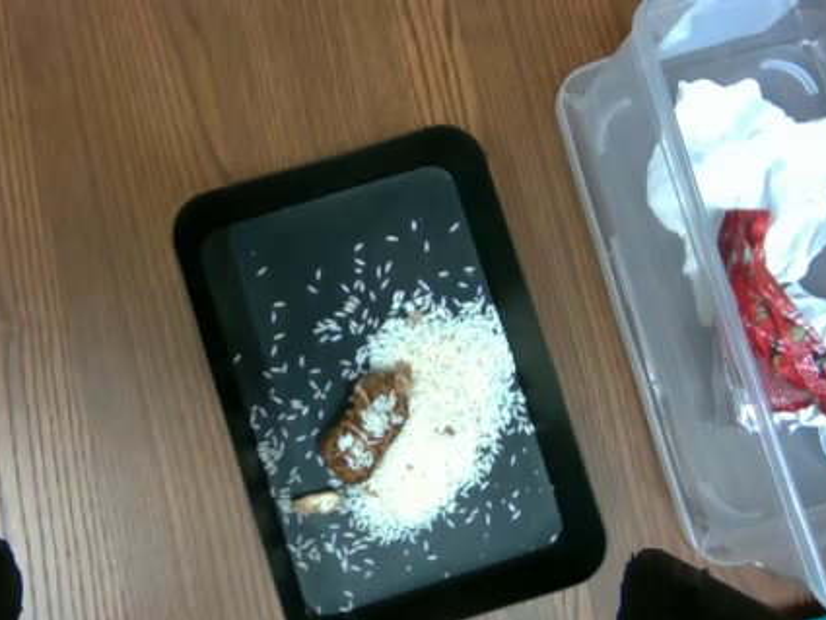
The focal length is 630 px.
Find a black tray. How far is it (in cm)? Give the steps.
Position in the image: (271, 230)
Edge pixels: (319, 163), (457, 618)
Span in the image = sqrt((457 - 319)**2 + (618 - 163)**2) = 475 px
Actual span ~ 28.7 cm
Distance = focal length * actual span / span in the image = 630 * 28.7 / 475 = 38.1 cm
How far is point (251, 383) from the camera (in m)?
0.391
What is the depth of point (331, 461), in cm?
37.0
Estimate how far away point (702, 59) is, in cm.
39.0
